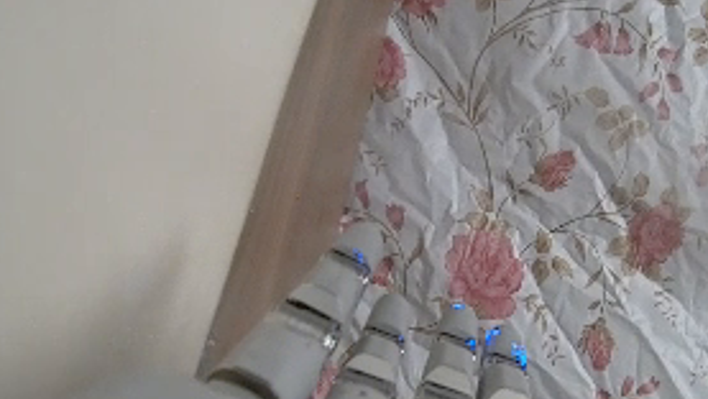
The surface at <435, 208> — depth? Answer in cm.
Approx. 56.1 cm.
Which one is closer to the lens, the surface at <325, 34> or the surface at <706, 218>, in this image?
The surface at <325, 34>.
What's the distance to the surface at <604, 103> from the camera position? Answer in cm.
Approx. 55.1 cm.
